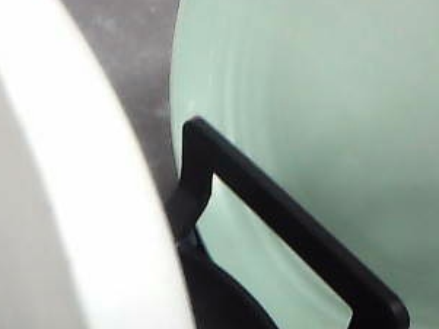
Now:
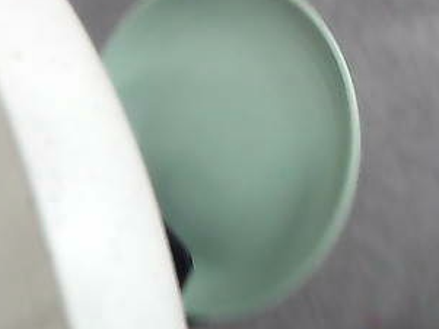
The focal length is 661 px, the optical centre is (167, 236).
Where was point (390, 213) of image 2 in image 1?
out of view
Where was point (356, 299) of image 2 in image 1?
out of view
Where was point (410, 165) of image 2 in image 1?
out of view
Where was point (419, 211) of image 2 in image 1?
out of view
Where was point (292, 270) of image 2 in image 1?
out of view
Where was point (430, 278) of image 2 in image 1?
out of view
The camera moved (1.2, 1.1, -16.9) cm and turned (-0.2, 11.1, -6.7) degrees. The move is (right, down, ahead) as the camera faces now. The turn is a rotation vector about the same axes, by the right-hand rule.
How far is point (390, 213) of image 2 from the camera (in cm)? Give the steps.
In image 1: out of view, so can't triangulate
Estimated depth ~ 52.8 cm
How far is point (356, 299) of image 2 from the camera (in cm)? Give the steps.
In image 1: out of view, so can't triangulate
Estimated depth ~ 47.0 cm
